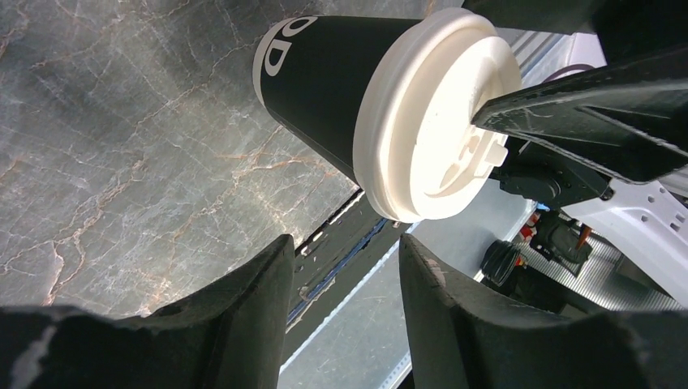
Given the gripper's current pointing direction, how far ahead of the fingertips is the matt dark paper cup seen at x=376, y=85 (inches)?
Approx. 1.1 inches.
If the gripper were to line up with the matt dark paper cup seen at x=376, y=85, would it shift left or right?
Right.
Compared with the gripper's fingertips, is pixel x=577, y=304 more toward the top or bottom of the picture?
Bottom.
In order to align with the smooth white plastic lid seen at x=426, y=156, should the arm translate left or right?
Right.
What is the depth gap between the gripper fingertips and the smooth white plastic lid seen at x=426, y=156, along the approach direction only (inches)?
Approx. 0.5 inches.
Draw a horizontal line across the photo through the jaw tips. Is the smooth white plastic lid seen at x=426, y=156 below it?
No.
